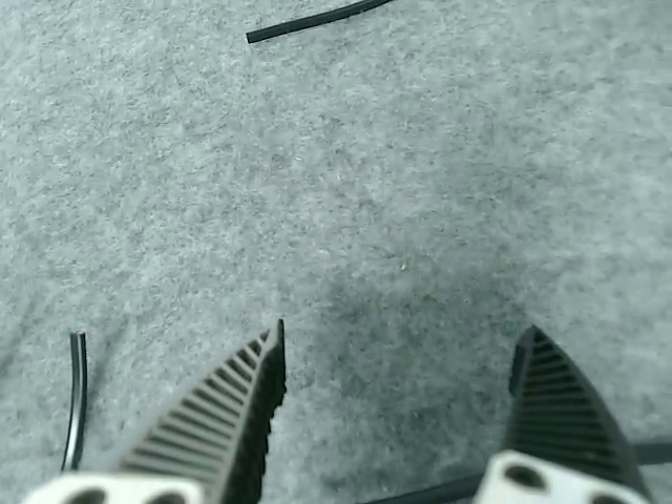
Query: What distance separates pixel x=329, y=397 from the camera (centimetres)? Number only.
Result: 14.7
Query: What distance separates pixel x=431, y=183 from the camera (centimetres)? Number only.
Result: 15.7
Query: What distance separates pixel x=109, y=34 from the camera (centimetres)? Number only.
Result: 20.7
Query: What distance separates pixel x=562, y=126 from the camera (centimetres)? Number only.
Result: 15.5
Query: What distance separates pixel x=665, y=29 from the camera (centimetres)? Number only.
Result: 15.6
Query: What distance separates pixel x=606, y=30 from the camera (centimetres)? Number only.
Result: 16.1
